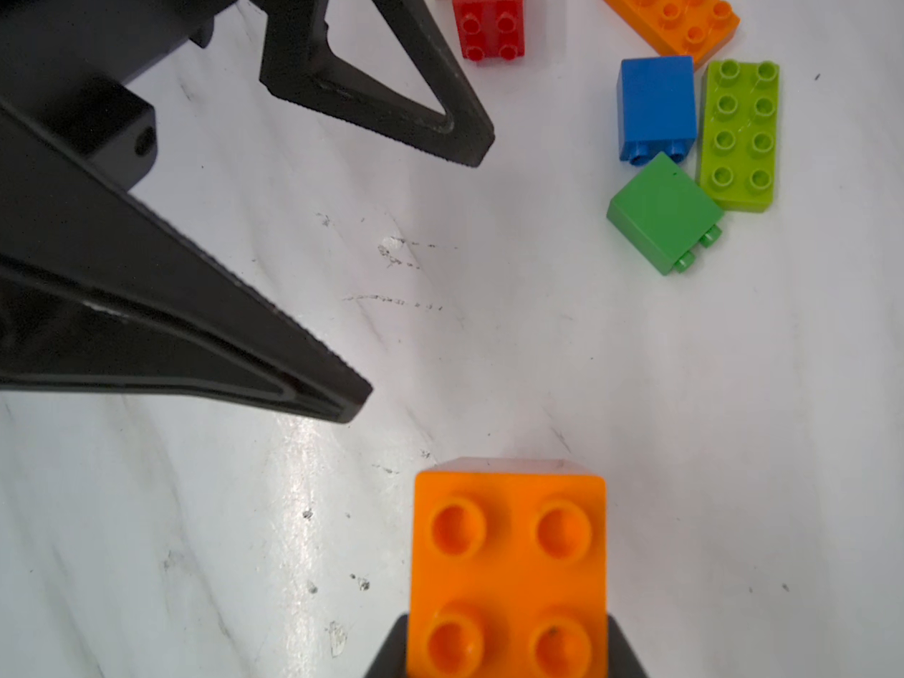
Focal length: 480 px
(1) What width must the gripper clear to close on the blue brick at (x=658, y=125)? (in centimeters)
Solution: About 3.3 cm, judging by the image.
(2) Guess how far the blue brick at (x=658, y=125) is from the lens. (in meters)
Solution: 0.212 m.
